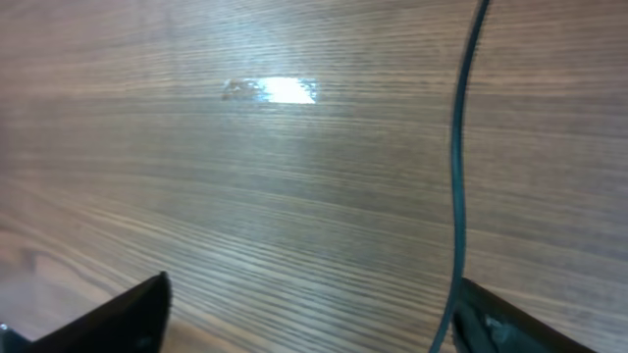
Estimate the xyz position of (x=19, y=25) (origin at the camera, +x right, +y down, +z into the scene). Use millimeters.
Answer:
(-370, -190, 402)

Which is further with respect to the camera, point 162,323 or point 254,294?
point 254,294

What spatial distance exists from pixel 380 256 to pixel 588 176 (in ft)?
0.43

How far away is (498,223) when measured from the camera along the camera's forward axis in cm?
19.3

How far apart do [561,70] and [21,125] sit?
0.60 metres

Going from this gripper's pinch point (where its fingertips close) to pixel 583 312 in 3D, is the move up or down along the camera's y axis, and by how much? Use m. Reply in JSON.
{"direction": "down", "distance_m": 0.044}

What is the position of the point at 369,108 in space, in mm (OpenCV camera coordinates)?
(40, -46, 217)

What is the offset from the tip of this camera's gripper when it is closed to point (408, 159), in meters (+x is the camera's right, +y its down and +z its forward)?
(0.065, -0.046, 0.116)

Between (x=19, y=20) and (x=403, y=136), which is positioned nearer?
(x=403, y=136)

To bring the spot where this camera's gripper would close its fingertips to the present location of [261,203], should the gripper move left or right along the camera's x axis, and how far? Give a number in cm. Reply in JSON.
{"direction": "left", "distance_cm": 4.2}

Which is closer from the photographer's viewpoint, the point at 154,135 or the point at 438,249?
the point at 438,249

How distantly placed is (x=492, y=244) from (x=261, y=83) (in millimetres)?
199

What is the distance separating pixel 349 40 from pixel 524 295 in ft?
0.65

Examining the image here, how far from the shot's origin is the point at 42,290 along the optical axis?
0.49m

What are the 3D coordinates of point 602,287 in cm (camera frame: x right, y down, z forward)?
(16.2, 6.2, 17.5)

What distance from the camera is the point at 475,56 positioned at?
185 millimetres

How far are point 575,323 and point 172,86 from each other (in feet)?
1.15

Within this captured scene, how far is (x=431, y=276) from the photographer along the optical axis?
0.710 feet

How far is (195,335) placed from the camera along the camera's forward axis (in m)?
0.34

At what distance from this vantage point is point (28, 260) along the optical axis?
498 mm

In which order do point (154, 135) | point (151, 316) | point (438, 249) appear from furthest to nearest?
point (154, 135), point (438, 249), point (151, 316)

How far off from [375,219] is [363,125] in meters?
0.07

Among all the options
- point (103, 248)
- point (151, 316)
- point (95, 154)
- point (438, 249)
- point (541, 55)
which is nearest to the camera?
point (151, 316)

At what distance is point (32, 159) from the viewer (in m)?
0.44

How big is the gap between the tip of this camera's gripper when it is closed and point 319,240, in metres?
0.16

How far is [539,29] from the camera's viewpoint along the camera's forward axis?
0.556 feet

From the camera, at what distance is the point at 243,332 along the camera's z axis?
0.31 m
